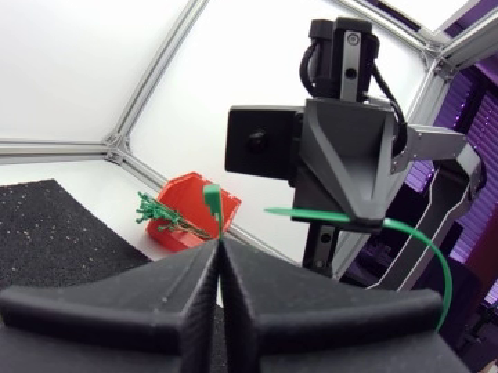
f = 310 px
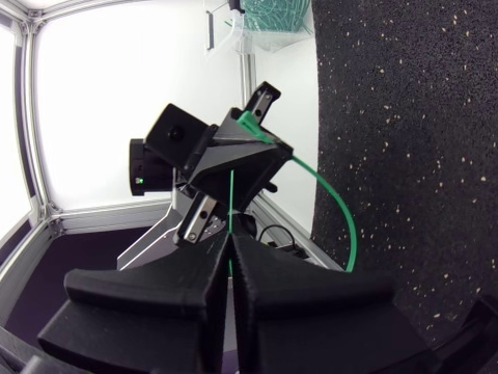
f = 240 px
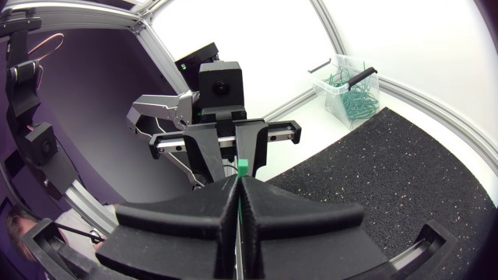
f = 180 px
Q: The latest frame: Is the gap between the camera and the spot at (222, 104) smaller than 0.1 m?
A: No
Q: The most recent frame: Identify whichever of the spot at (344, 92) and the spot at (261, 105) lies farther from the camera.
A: The spot at (261, 105)
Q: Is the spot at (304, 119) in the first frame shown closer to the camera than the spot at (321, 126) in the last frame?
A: Yes
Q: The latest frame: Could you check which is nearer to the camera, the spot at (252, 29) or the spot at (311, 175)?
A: The spot at (311, 175)
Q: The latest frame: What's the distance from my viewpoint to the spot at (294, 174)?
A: 0.495 m
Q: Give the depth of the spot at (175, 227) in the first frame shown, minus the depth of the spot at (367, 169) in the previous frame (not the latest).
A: 0.199 m
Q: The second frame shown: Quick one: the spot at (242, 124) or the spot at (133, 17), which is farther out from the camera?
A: The spot at (133, 17)
